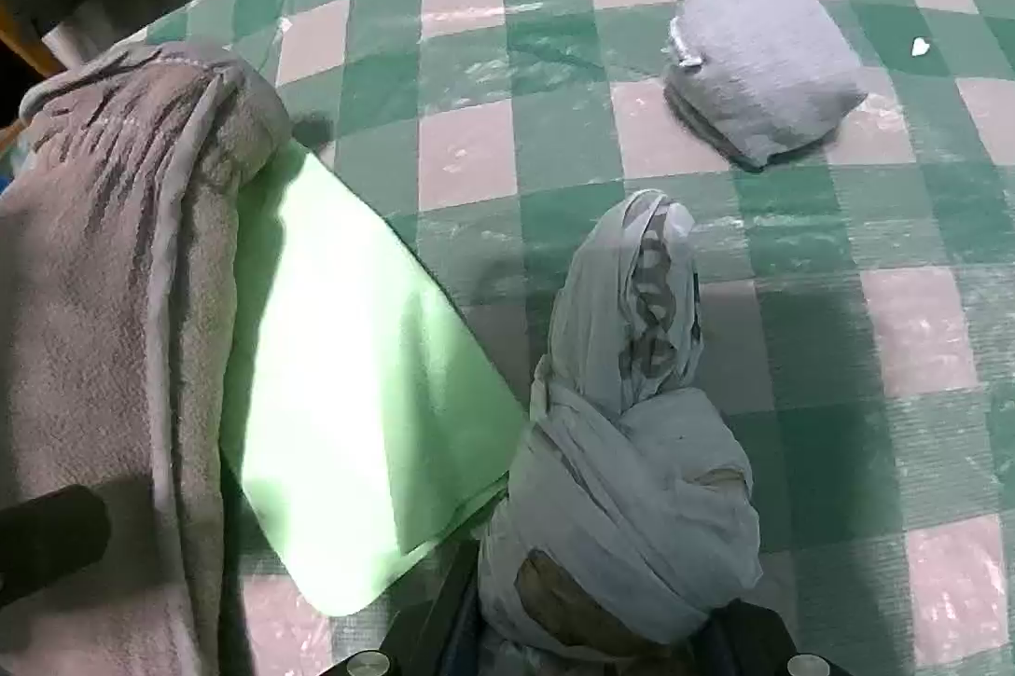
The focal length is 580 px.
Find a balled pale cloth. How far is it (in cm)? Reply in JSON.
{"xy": [622, 530], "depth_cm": 8.7}
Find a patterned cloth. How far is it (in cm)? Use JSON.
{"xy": [1001, 362], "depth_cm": 12.8}
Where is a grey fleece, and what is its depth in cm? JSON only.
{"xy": [99, 294], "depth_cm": 9.9}
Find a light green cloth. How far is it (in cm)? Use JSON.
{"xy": [368, 420], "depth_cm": 14.3}
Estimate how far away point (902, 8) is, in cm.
14.4
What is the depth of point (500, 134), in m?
0.16
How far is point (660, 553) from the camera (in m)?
0.09
